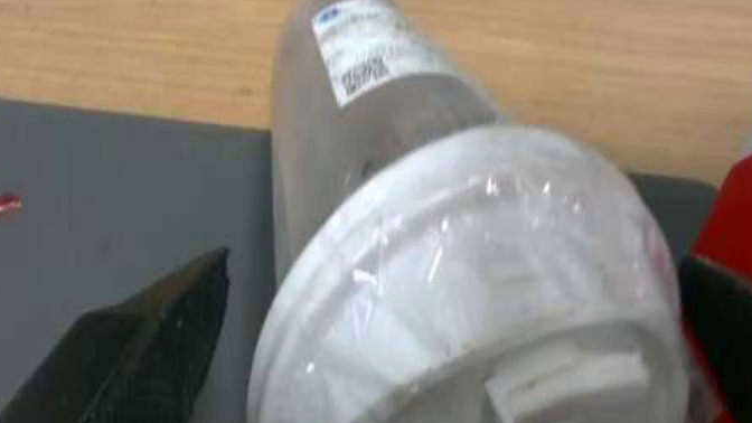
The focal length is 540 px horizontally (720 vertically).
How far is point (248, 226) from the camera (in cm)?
20.1
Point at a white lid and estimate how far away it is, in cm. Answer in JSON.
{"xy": [469, 393], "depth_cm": 8.3}
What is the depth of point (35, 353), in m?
0.167
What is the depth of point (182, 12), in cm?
29.4
